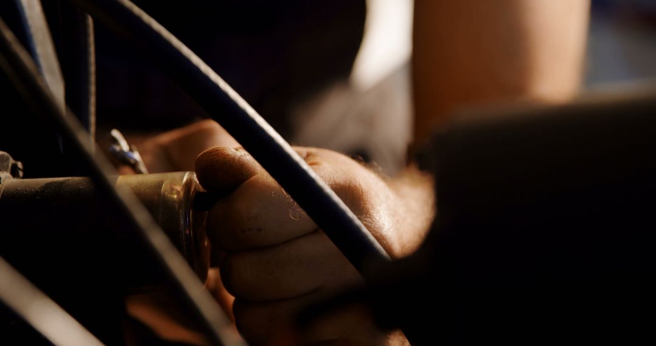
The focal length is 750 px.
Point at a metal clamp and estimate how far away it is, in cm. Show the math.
Position in the image: (126, 153)
Edges: (110, 132), (144, 173)
Apparent size = sqrt((144 - 110)^2 + (173 - 132)^2) = 53 px
Physical size ≈ 2.2 cm
Distance = focal length * physical size / apparent size = 750 * 2.2 / 53 = 31.1 cm
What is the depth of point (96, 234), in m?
0.23
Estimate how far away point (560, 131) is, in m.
0.16
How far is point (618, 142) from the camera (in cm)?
16.3
